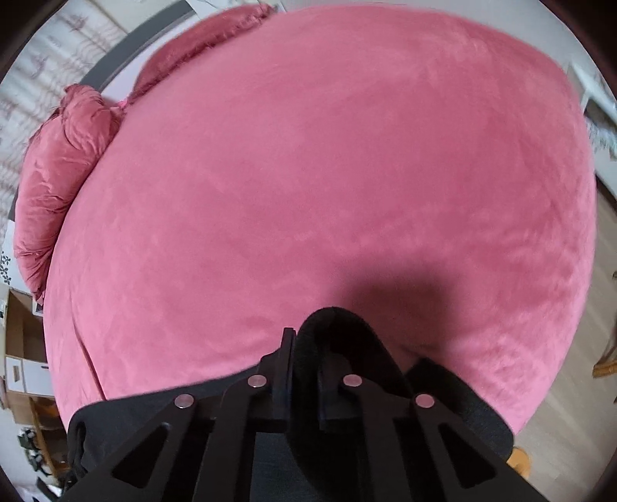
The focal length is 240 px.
point x=208, y=389/point x=105, y=312 closer to camera	point x=208, y=389
point x=500, y=257 camera depth (inches)	5.3
distance camera to point x=470, y=251 (inches)	5.7
